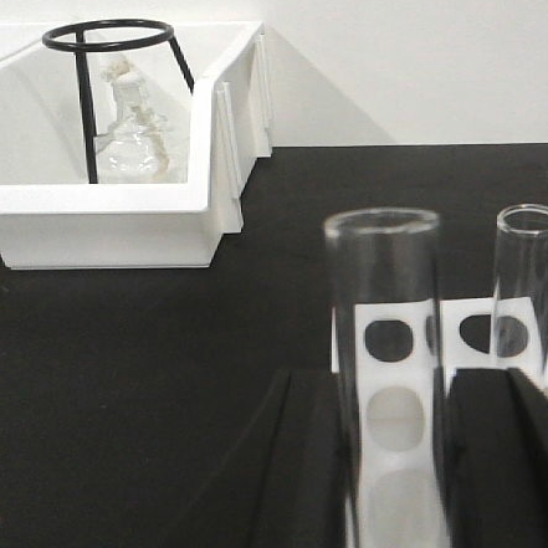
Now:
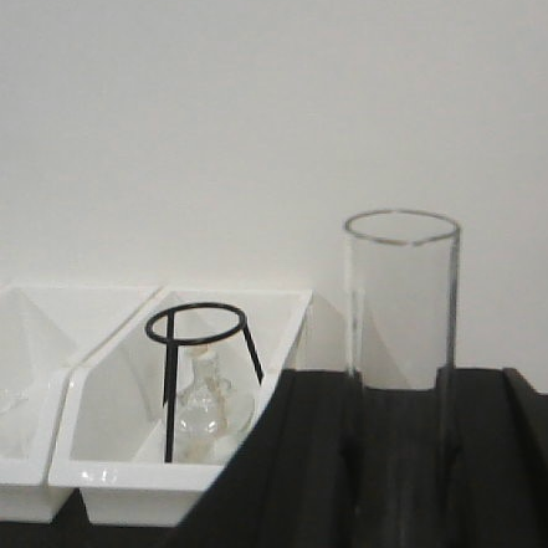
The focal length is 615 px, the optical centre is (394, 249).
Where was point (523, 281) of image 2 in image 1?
out of view
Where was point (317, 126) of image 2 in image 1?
out of view
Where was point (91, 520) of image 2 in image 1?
[8, 263]
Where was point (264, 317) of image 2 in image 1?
[205, 55]
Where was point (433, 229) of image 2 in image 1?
moved
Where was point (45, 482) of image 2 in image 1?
out of view
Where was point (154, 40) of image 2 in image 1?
out of view
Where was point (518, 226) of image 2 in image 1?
out of view
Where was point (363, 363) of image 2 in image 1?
moved
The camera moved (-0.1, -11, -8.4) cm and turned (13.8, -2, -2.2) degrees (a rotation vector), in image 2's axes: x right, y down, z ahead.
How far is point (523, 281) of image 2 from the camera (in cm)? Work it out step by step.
Match in image 1: out of view, so can't triangulate
Depth by eye ≈ 63.9 cm
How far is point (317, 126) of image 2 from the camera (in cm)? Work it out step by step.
Match in image 1: out of view, so can't triangulate
Depth by eye ≈ 59.5 cm
